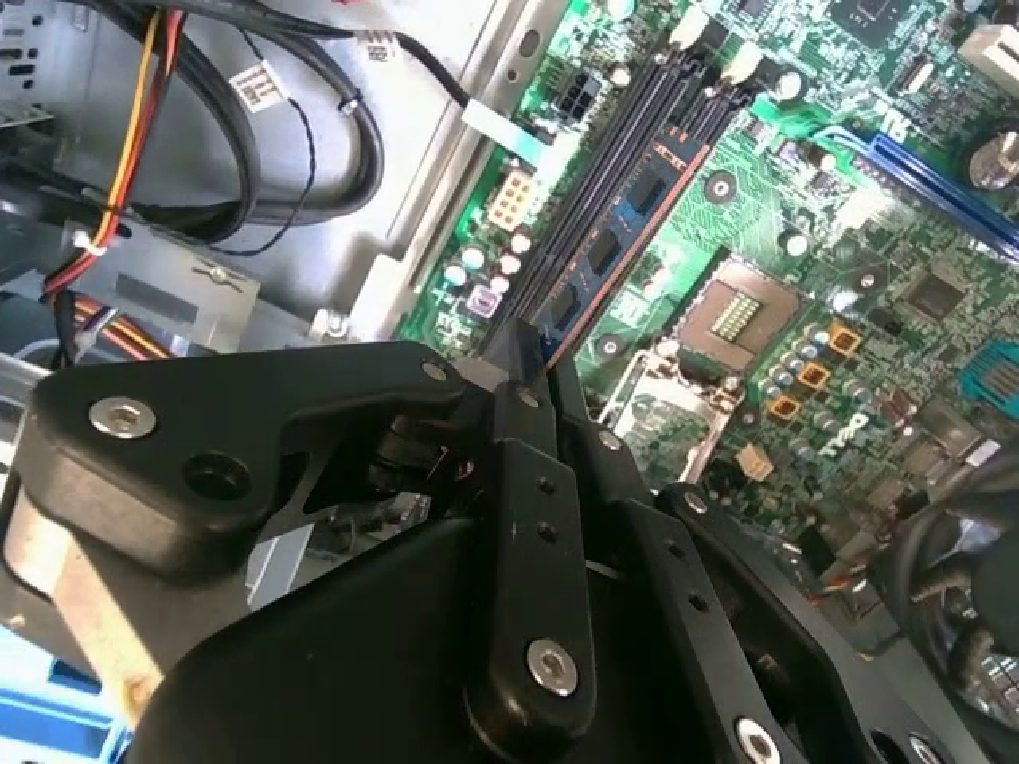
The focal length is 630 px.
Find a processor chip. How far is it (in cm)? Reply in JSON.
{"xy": [932, 295], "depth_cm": 25.2}
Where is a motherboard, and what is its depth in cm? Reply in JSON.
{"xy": [761, 234], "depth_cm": 24.1}
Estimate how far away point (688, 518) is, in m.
0.11
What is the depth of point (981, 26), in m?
0.21
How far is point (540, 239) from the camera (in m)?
0.23
